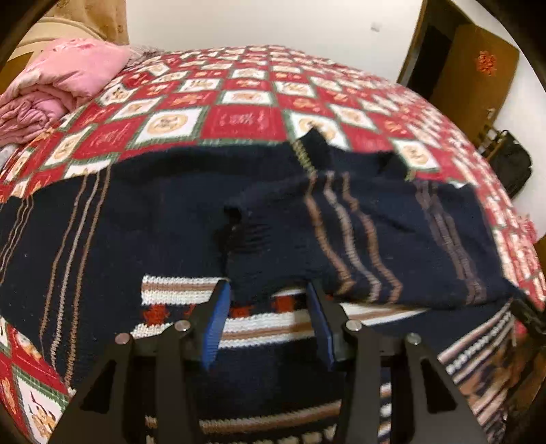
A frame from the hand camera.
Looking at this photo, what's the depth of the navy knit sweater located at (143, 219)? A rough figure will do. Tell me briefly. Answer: About 0.14 metres.
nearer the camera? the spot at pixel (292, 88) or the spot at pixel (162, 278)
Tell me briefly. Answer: That's the spot at pixel (162, 278).
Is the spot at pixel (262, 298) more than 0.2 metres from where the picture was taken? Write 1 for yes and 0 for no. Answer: 0
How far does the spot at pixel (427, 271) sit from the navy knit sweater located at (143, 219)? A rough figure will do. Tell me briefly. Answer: I'd say 0.23 metres.
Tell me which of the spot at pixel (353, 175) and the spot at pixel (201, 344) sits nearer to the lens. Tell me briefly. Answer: The spot at pixel (201, 344), by the look of it.
